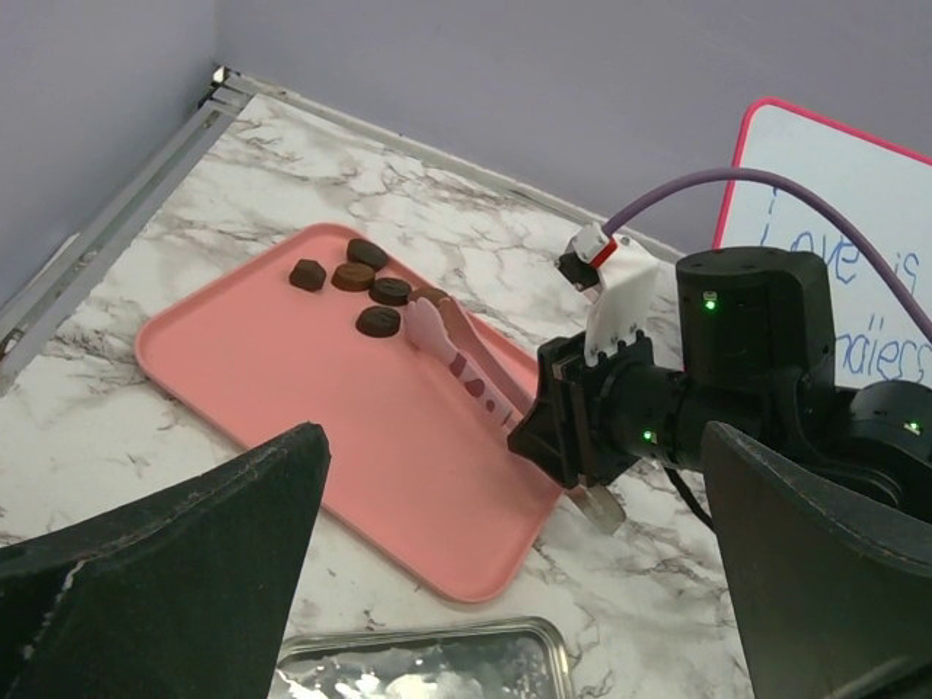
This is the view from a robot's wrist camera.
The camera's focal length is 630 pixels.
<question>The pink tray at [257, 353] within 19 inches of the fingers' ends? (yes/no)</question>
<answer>Yes</answer>
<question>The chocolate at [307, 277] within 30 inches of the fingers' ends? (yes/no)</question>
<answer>Yes</answer>
